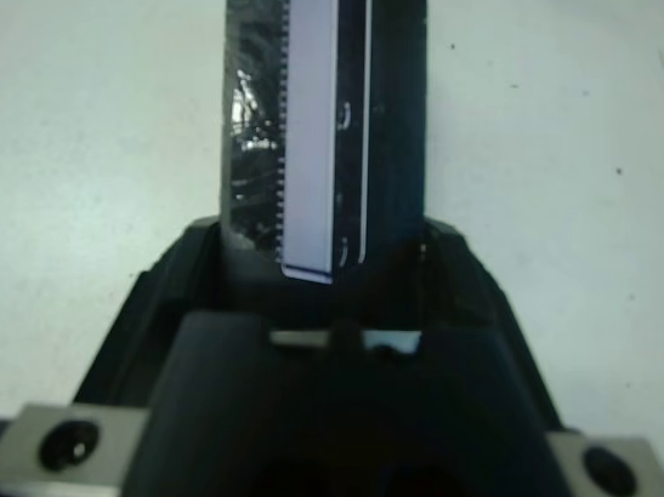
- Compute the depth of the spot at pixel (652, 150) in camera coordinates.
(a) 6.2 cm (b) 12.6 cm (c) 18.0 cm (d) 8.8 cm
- (c) 18.0 cm
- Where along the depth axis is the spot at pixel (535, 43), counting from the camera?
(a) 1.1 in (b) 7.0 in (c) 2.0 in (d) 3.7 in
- (b) 7.0 in
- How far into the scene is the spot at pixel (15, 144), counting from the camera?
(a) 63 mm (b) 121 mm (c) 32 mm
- (b) 121 mm
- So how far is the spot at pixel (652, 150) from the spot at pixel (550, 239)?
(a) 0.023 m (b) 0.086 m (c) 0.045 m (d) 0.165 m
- (b) 0.086 m
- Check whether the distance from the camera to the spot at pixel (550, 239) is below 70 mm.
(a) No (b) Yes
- (a) No
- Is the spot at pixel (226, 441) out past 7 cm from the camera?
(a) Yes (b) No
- (b) No
